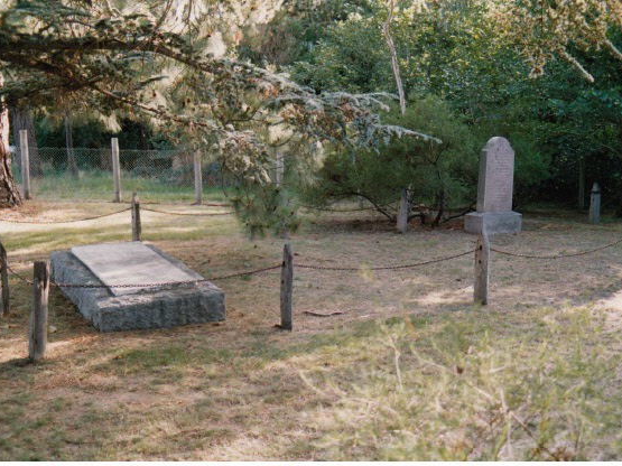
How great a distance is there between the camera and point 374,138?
27.0 ft

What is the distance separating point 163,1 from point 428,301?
4.76 meters

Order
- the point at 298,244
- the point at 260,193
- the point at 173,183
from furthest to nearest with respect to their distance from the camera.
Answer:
1. the point at 173,183
2. the point at 298,244
3. the point at 260,193

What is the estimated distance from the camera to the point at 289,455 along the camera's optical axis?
466cm

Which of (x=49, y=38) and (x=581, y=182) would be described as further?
(x=581, y=182)

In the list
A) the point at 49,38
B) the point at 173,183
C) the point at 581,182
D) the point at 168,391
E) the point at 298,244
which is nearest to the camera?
the point at 168,391

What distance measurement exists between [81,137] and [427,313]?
2351cm

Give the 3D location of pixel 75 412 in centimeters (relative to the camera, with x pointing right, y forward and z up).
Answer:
(-180, 543, -138)

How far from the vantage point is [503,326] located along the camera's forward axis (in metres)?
7.60

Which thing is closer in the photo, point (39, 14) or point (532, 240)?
point (39, 14)

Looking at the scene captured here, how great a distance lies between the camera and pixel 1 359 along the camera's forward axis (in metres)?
6.72

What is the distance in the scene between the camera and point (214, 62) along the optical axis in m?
7.77

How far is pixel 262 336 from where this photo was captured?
7.40 metres

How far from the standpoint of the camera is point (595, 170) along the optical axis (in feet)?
61.7

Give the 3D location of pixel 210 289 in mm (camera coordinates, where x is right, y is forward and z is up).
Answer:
(-1137, 7984, -638)

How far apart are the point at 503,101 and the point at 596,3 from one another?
12.0 m

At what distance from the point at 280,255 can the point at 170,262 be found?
9.78 feet

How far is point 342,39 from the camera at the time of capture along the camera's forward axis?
21.7 meters

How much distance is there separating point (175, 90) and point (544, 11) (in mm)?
4478

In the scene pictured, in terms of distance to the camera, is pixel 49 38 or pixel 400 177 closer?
pixel 49 38

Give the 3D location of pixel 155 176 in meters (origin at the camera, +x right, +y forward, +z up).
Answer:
(-4.93, 22.39, 1.79)

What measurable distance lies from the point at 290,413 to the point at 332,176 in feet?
33.4

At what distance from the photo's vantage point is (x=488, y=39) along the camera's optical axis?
65.7 ft
